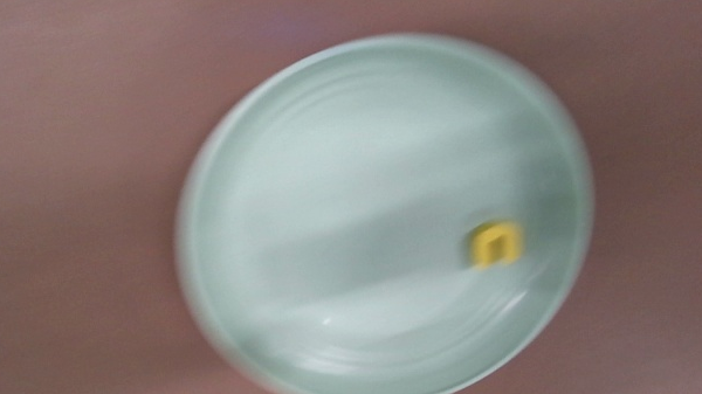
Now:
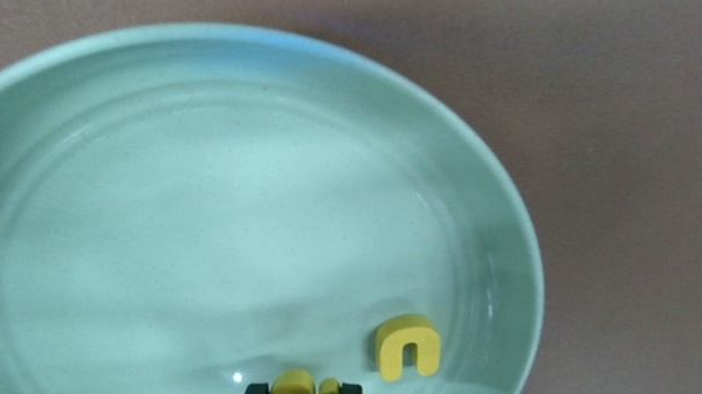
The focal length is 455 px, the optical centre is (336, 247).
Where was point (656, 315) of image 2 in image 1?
[678, 211]
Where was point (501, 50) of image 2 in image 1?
[538, 32]
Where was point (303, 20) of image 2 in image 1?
[412, 31]
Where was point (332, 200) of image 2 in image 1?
[435, 143]
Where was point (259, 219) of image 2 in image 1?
[389, 161]
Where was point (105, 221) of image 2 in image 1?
[295, 171]
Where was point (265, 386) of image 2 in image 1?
on the gripper
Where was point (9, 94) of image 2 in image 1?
[264, 92]
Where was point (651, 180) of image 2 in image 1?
[656, 107]
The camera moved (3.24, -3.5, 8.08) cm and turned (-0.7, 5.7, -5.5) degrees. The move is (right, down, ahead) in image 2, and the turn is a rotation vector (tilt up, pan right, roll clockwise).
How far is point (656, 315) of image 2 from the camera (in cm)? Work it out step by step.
Match in image 1: (678, 211)
Lens distortion: small
Corrected for the turn = (678, 211) rotated by (0.7, -5.7, 5.5) degrees = (614, 237)
Parallax in y = 237 - 315 = -78 px
Pixels from centre = 237 - 247 = -10 px
Depth = (focal length * move down - pixels from centre * move ahead) / parallax = (455 * (-3.5) - (-10) * 8.08) / (-78) = (-1592.5 - (-80.8)) / (-78) = -1511.7 / (-78) = 19.4 cm
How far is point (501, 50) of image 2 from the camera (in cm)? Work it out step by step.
Match in image 1: (538, 32)
Lens distortion: small
Corrected for the turn = (538, 32) rotated by (0.7, -5.7, 5.5) degrees = (506, 51)
Parallax in x = 506 - 501 = 5 px, too small to triangulate
Depth by eye: about 13.4 cm
